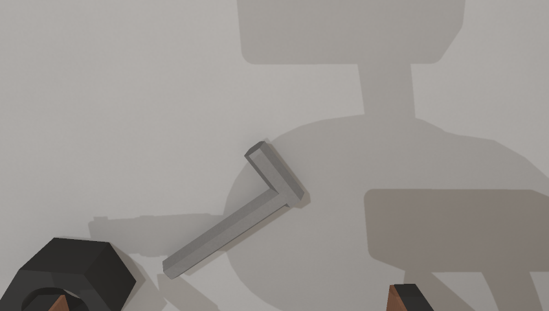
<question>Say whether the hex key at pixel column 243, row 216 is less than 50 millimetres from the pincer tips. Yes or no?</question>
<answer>yes</answer>
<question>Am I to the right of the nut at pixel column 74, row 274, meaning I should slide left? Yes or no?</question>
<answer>yes</answer>
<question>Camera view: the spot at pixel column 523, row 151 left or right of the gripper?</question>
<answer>right</answer>
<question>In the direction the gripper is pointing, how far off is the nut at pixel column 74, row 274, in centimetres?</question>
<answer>about 1.4 centimetres</answer>
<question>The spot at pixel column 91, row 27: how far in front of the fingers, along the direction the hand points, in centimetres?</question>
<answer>about 3.1 centimetres</answer>
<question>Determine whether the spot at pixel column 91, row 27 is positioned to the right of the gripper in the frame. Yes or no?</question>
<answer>no</answer>
